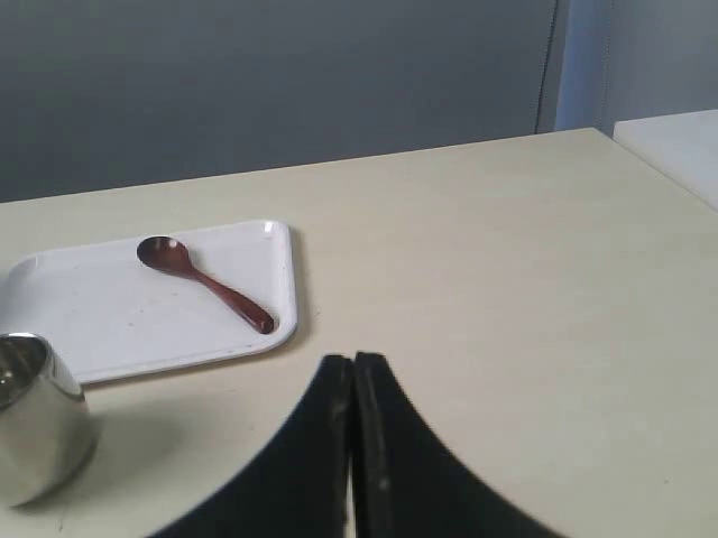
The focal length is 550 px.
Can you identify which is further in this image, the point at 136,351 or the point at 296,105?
the point at 296,105

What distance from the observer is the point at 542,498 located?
28.7 cm

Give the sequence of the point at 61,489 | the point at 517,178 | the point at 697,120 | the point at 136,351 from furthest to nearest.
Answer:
the point at 697,120 → the point at 517,178 → the point at 136,351 → the point at 61,489

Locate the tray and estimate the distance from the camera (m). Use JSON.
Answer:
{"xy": [89, 314], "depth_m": 0.451}

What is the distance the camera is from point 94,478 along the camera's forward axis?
320 mm

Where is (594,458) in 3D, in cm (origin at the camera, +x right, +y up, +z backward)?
(12.8, -11.5, -30.3)

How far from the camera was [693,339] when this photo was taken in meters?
0.371

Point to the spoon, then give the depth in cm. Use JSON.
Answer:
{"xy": [205, 285], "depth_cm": 46.7}

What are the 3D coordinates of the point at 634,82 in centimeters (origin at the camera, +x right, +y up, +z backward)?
(46.7, 27.8, -94.2)

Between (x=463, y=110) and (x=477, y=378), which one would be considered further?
(x=463, y=110)

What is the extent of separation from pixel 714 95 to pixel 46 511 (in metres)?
0.941

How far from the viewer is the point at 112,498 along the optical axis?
308 millimetres

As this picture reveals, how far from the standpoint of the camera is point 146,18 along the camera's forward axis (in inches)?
31.27

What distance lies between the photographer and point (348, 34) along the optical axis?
0.859 meters

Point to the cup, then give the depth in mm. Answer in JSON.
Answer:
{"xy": [35, 414], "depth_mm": 285}

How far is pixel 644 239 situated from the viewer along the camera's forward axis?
0.476 m

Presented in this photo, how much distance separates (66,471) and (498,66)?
854mm

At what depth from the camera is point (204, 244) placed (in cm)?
52.8

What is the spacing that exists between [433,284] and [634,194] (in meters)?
0.243

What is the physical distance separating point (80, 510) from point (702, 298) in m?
0.426
